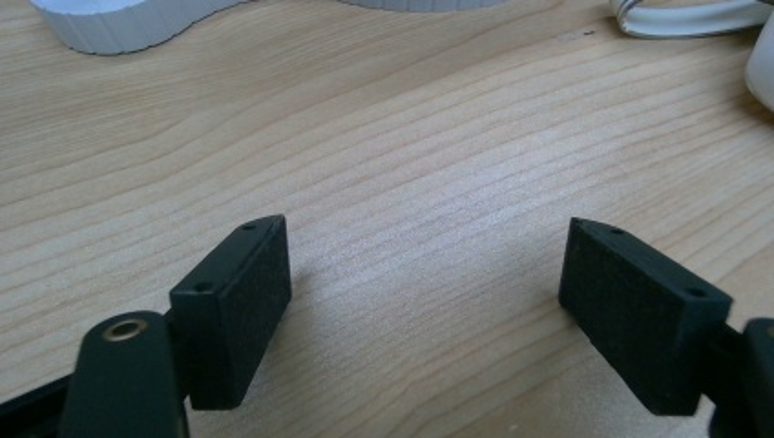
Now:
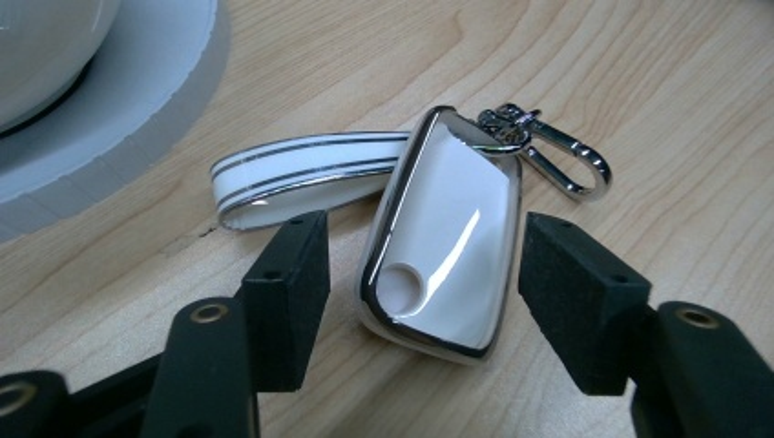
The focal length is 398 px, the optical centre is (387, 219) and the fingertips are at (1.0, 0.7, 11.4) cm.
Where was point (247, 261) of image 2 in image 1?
[624, 56]
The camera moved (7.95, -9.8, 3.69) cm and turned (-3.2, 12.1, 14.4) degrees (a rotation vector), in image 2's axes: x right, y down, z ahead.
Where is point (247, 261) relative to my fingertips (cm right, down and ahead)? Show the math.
Match in image 1: (624, 56)
Lens distortion: small
Corrected for the turn = (624, 56) rotated by (3.2, -12.1, -14.4) degrees = (481, 4)
Disparity in y = 4 - 261 = -257 px
Pixels from centre = 4 - 219 = -215 px
Depth = (focal length × move down - pixels from centre × move ahead) / disparity = (398 × (-9.8) - (-215) × 3.69) / (-257) = (-3900.4 - (-793.35)) / (-257) = -3107.05 / (-257) = 12.1 cm
Right of the camera = (x - centre x) × depth / focal length = (247 - 387) × 12.1 / 398 = -4.3 cm
Down from the camera = (y - centre y) × depth / focal length = (261 - 219) × 12.1 / 398 = 1.3 cm
Offset = (right, down, depth) - fingertips = (-4.3, 1.3, 12.1) - (1.0, 0.7, 11.4) = (-5.3, 0.6, 0.7) cm
Is that point where the fingertips would close? no
